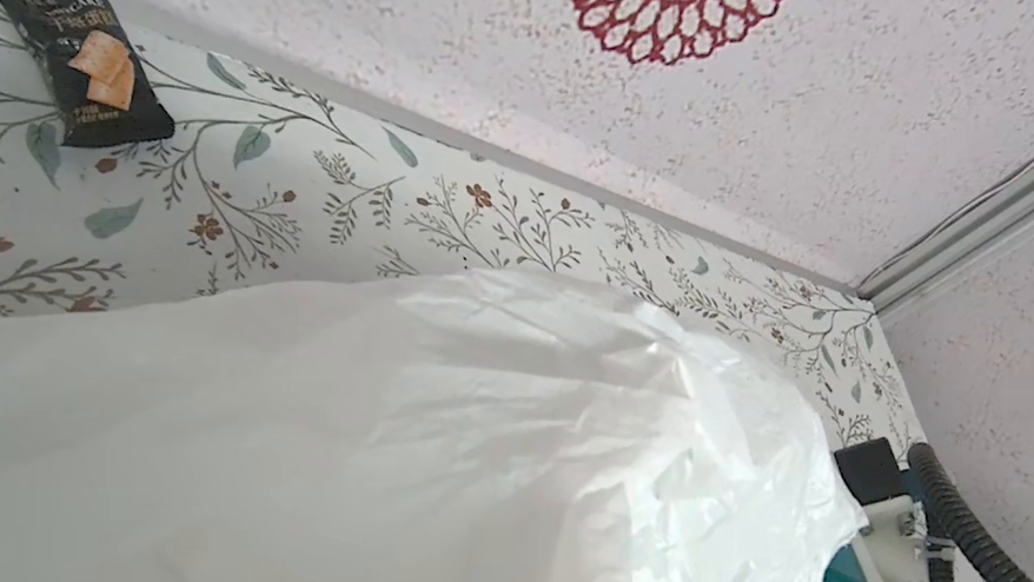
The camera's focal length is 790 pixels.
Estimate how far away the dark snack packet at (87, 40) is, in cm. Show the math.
True size ≈ 3.7 cm
Edges: (41, 62), (119, 26)
Size in the image = sqrt((119 - 41)^2 + (62 - 26)^2) = 86 px
Depth = focal length * true size / size in the image = 790 * 3.7 / 86 = 34.0 cm
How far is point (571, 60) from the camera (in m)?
0.561
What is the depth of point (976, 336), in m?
0.832
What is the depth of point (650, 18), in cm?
54.5
